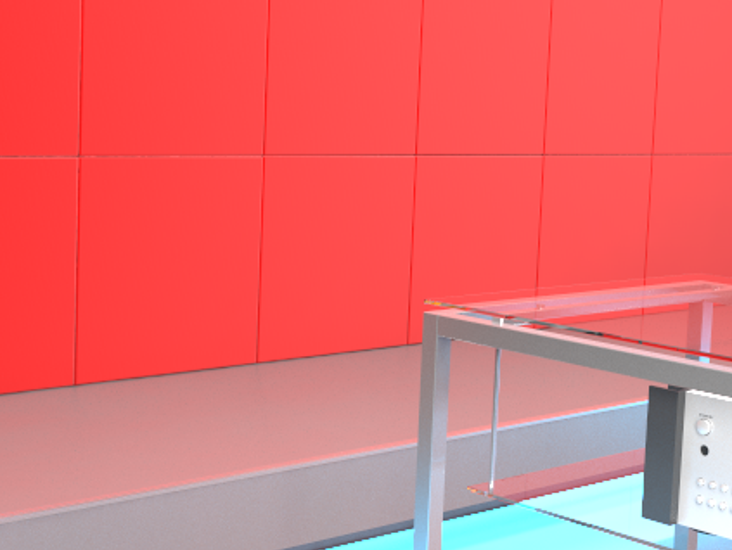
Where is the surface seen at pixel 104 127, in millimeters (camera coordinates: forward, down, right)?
(3340, -320, -564)

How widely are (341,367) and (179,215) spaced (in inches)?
21.6

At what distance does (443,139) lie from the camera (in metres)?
4.03

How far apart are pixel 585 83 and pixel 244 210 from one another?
126 cm

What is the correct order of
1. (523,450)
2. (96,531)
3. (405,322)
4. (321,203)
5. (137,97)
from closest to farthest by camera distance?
(96,531)
(523,450)
(137,97)
(321,203)
(405,322)

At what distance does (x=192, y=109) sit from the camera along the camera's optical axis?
11.4ft

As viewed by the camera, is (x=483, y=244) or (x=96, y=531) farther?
(x=483, y=244)

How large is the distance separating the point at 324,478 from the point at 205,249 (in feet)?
3.00

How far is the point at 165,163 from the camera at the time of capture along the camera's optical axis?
3.46 m

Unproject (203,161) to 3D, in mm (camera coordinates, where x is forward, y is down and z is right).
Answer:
(3526, -260, -371)

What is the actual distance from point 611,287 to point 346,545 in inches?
52.2

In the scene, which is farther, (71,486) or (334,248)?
(334,248)

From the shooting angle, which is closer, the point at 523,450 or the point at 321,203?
the point at 523,450

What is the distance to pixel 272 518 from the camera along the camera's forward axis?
2736 mm

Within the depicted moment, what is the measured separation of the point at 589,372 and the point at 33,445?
1475 millimetres

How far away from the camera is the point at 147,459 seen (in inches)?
109

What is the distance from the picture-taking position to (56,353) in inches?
131

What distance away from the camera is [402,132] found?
12.9 feet

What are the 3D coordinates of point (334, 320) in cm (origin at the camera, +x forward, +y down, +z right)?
(385, 11, -8)

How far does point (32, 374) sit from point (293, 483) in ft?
2.64

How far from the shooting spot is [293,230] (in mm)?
3728

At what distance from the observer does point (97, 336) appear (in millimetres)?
3394

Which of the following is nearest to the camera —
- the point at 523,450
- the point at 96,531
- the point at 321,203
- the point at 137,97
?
the point at 96,531
